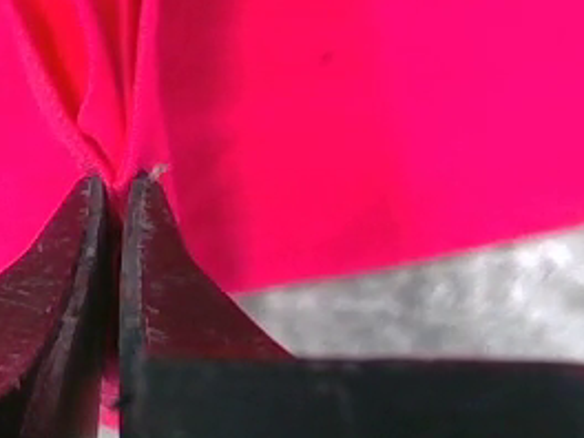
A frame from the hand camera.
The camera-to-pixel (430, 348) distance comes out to 253 millimetres.
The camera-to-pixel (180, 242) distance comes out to 113 millimetres.
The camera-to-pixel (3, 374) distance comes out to 70 millimetres.
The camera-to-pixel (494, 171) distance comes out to 237 millimetres.
